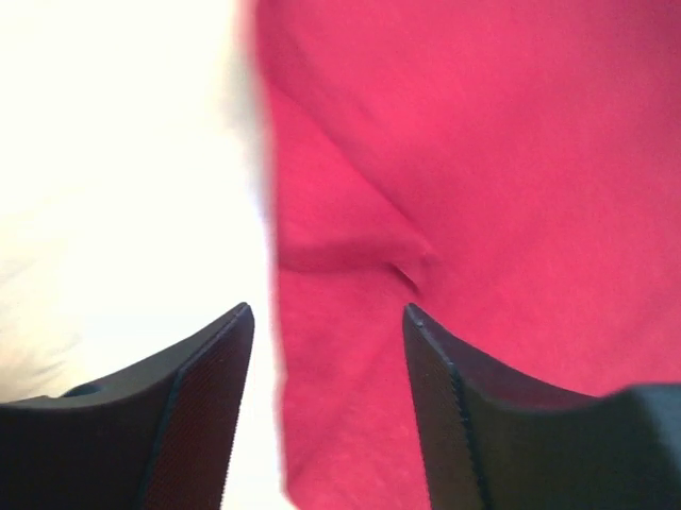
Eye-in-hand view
In three-dimensional space, how far apart are point x=480, y=47 and point x=608, y=217 in millimeters? Digits only.
Answer:
151
Please identify which of point x=81, y=320 and point x=454, y=393 is nearest the camera.
Answer:
point x=454, y=393
What is the depth value of point x=417, y=151 in millimeters? Digits only.
Answer:
285
Estimate how far from the lens point x=608, y=217 is. Answer in millimeters. Digits only.
Answer:
296
Estimate the camera's range to point x=480, y=47. Answer in millimeters. Digits only.
Answer:
286
How far does the camera sit from point x=241, y=227 in millimeters? Digits only.
Answer:
278
distance from camera to point x=339, y=101 in millimeters? Digits only.
Answer:
277
